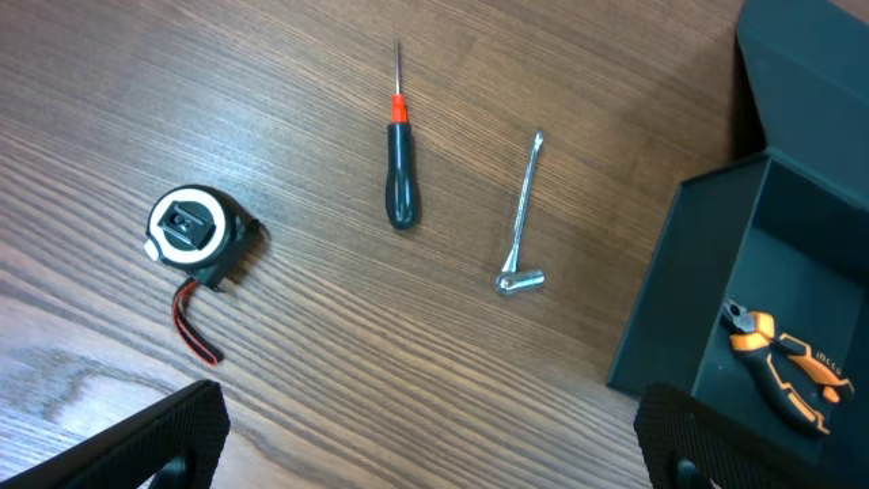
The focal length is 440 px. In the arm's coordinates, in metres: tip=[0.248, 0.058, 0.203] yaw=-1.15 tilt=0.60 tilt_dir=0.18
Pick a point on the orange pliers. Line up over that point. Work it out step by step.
Orange pliers: pixel (755, 338)
Where the gripper would land: (382, 332)
Error right in the picture ~ 0.286 m
Error up in the picture ~ -0.005 m
Picture right, in the arm's axes = (cos(yaw), sin(yaw)) = (cos(-1.15), sin(-1.15)) = (0.408, -0.913)
Picture up, in the arm's axes = (-sin(yaw), cos(yaw)) = (0.913, 0.408)
Move = error right * picture right + error up * picture up = 0.286 * (0.408, -0.913) + (-0.005) * (0.913, 0.408) = (0.112, -0.263) m
New position = tip + move = (0.248, 0.058) + (0.112, -0.263) = (0.360, -0.205) m
Length of the move = sqrt(0.112**2 + (-0.263)**2) = 0.286 m
Already lined up (within 0.02 m)? 0.286 >= 0.02, so no
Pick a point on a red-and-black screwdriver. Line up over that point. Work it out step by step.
Red-and-black screwdriver: pixel (402, 190)
Where the gripper would land: (382, 332)
Error right in the picture ~ 0.011 m
Error up in the picture ~ 0.097 m
Picture right, in the arm's axes = (cos(yaw), sin(yaw)) = (cos(-1.15), sin(-1.15)) = (0.408, -0.913)
Picture up, in the arm's axes = (-sin(yaw), cos(yaw)) = (0.913, 0.408)
Move = error right * picture right + error up * picture up = 0.011 * (0.408, -0.913) + 0.097 * (0.913, 0.408) = (0.093, 0.030) m
New position = tip + move = (0.248, 0.058) + (0.093, 0.030) = (0.341, 0.088) m
Length of the move = sqrt(0.093**2 + 0.030**2) = 0.098 m
Already lined up (within 0.02 m)? 0.098 >= 0.02, so no
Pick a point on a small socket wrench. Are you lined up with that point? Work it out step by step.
Small socket wrench: pixel (513, 280)
Where the gripper would land: (382, 332)
Error right in the picture ~ 0.093 m
Error up in the picture ~ 0.037 m
Picture right, in the arm's axes = (cos(yaw), sin(yaw)) = (cos(-1.15), sin(-1.15)) = (0.408, -0.913)
Picture up, in the arm's axes = (-sin(yaw), cos(yaw)) = (0.913, 0.408)
Move = error right * picture right + error up * picture up = 0.093 * (0.408, -0.913) + 0.037 * (0.913, 0.408) = (0.072, -0.070) m
New position = tip + move = (0.248, 0.058) + (0.072, -0.070) = (0.320, -0.012) m
Length of the move = sqrt(0.072**2 + (-0.070)**2) = 0.100 m
Lined up (within 0.02 m)? 0.100 >= 0.02, so no
